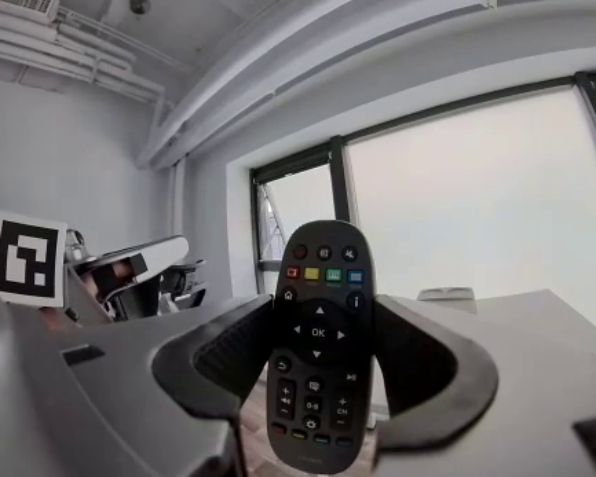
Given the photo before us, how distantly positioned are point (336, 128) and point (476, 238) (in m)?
1.07

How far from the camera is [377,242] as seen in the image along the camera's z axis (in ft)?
4.19

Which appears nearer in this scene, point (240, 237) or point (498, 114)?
point (498, 114)

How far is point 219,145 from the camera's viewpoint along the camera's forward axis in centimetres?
176.4

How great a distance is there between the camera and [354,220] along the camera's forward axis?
1307 mm

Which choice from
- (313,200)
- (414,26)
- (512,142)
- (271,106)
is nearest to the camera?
(414,26)

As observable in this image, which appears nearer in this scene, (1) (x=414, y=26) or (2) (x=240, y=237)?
(1) (x=414, y=26)

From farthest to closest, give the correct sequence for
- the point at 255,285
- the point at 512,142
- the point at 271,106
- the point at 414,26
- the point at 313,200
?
the point at 255,285, the point at 313,200, the point at 271,106, the point at 512,142, the point at 414,26

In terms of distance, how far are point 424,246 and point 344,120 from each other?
896 millimetres

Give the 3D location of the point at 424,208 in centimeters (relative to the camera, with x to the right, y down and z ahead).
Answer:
(73.9, -15.6, 107.3)

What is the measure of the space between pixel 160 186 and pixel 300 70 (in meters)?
2.11

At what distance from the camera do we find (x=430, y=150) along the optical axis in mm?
1007

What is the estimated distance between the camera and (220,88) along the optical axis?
3.242ft

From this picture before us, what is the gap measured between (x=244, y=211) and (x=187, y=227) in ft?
2.40

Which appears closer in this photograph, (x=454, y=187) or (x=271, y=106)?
(x=454, y=187)

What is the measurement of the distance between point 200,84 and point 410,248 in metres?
1.60

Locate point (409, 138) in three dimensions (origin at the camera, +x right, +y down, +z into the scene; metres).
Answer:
(0.693, -0.610, 1.074)

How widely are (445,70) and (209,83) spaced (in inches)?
48.93

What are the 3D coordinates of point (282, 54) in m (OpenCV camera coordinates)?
(-0.103, -0.899, 0.782)

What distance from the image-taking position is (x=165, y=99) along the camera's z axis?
1.74m

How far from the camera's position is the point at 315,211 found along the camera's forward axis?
1696 mm

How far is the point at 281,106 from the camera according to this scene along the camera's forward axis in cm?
126.2

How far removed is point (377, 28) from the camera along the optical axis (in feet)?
1.86
